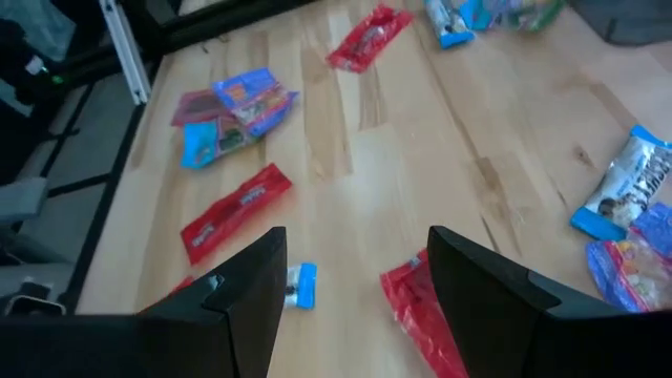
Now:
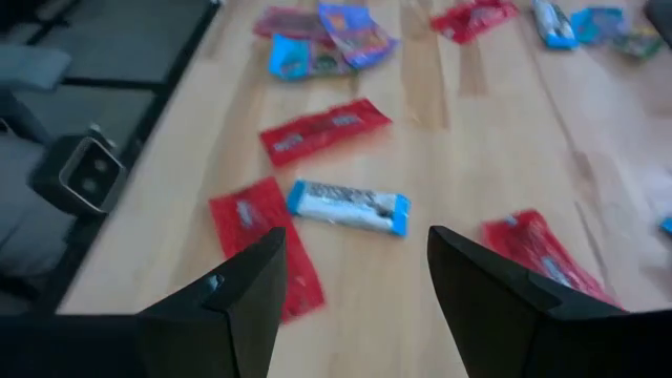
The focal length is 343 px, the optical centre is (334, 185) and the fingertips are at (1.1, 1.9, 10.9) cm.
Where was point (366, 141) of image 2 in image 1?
[275, 211]
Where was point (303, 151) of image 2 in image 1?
[218, 240]
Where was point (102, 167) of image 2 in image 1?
[39, 316]
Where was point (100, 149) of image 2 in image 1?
[32, 301]
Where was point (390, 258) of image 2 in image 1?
[303, 335]
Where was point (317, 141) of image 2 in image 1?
[229, 225]
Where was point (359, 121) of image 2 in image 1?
[266, 192]
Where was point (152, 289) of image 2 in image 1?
out of view
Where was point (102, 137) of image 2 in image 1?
[36, 285]
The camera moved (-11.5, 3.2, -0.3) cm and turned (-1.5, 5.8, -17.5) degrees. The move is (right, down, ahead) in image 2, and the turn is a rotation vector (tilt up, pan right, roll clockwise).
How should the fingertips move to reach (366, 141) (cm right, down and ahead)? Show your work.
Same point in image 1: (275, 211)
Lens distortion: small
Corrected for the turn = (275, 211) rotated by (1.5, -5.8, 17.5) degrees = (235, 178)
Parallax in x = 235 - 366 = -131 px
Pixels from centre = 235 - 334 = -99 px
Depth = (focal length × move right - pixels from centre × move ahead) / parallax = (343 × (-11.5) - (-99) × (-0.3)) / (-131) = (-3944.5 - 29.7) / (-131) = -3974.2 / (-131) = 30.3 cm
Right of the camera = (x - centre x) × depth / focal length = (366 - 334) × 30.3 / 343 = 2.8 cm
Down from the camera = (y - centre y) × depth / focal length = (141 - 185) × 30.3 / 343 = -3.9 cm
Offset = (right, down, depth) - fingertips = (2.8, -3.9, 30.3) - (1.1, 1.9, 10.9) = (1.7, -5.8, 19.4) cm
Would closing now pinch that exact spot? no
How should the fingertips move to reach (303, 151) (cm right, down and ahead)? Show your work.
Same point in image 1: (218, 240)
Lens distortion: small
Corrected for the turn = (218, 240) rotated by (1.5, -5.8, 17.5) degrees = (168, 189)
Parallax in x = 168 - 303 = -135 px
Pixels from centre = 168 - 334 = -166 px
Depth = (focal length × move right - pixels from centre × move ahead) / parallax = (343 × (-11.5) - (-166) × (-0.3)) / (-135) = (-3944.5 - 49.8) / (-135) = -3994.3 / (-135) = 29.6 cm
Right of the camera = (x - centre x) × depth / focal length = (303 - 334) × 29.6 / 343 = -2.7 cm
Down from the camera = (y - centre y) × depth / focal length = (151 - 185) × 29.6 / 343 = -2.9 cm
Offset = (right, down, depth) - fingertips = (-2.7, -2.9, 29.6) - (1.1, 1.9, 10.9) = (-3.8, -4.8, 18.7) cm
Would closing now pinch that exact spot? no
